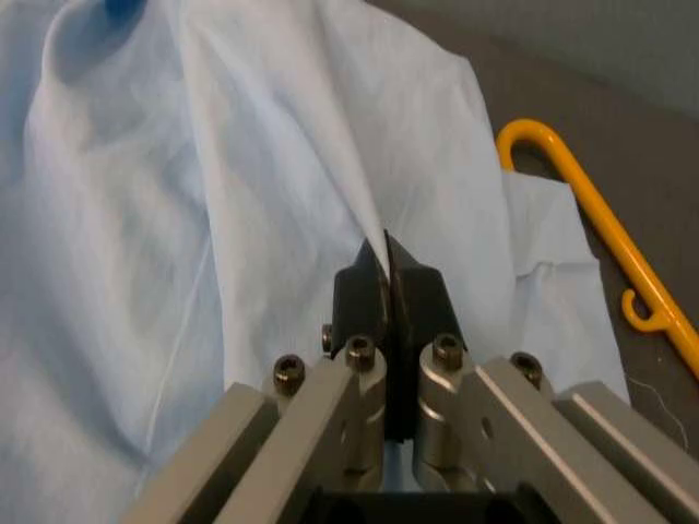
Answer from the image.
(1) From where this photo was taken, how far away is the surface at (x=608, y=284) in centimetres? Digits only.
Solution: 19.7
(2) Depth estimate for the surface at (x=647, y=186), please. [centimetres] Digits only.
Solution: 22.1
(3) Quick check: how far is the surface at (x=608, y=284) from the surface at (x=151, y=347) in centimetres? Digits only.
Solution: 23.9
